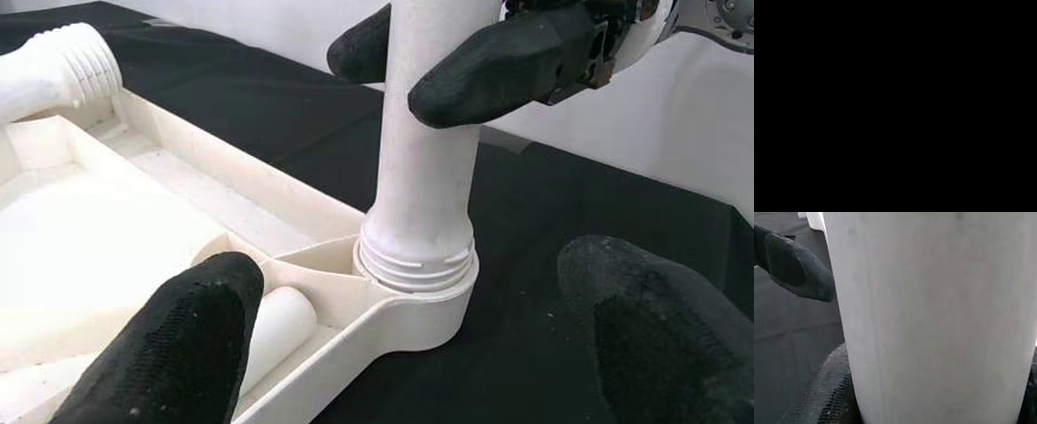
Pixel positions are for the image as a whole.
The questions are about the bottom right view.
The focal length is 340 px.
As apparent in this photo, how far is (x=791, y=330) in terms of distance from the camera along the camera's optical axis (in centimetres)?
35.8

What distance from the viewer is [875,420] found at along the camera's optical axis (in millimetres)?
64

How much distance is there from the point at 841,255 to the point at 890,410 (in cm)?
2.8

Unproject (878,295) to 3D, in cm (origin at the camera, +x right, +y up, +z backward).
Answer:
(-0.3, 0.4, -5.3)

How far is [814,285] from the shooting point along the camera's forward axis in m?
0.182

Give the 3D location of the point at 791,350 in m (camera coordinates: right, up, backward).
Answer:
(-0.103, -0.032, -0.334)

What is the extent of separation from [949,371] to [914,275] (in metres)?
0.016

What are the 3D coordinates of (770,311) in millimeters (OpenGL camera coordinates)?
(-143, 8, -386)

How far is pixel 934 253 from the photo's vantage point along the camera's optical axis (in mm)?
49

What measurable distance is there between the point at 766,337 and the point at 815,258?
0.640 feet

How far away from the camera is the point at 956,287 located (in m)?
0.050

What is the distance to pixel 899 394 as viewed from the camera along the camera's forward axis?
57 mm

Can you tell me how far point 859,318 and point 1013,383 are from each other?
2.9 cm

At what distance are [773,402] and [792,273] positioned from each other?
14.3 centimetres

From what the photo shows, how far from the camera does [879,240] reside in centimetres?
5.0

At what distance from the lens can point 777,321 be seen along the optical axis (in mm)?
372

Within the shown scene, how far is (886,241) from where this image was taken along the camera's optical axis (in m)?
0.050
